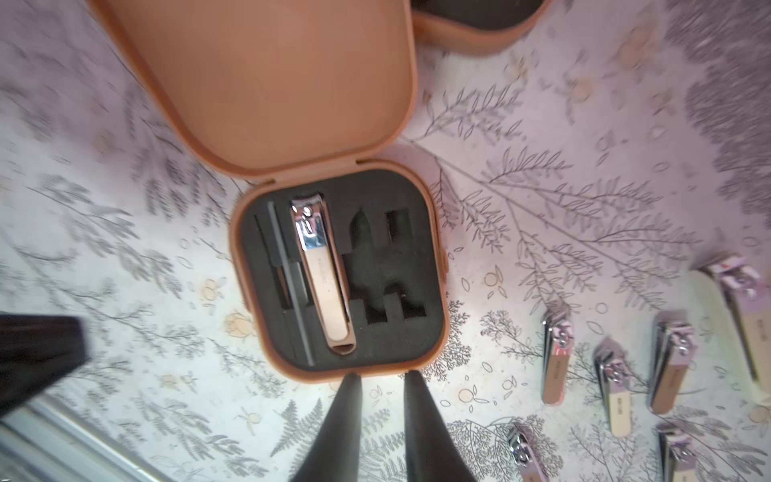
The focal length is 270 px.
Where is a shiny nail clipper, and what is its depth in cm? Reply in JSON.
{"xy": [322, 263], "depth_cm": 14.3}
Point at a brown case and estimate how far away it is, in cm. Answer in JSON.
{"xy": [282, 86], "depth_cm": 11.9}
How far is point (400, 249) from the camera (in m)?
0.14
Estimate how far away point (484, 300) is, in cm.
15.6
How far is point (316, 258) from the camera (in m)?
0.14
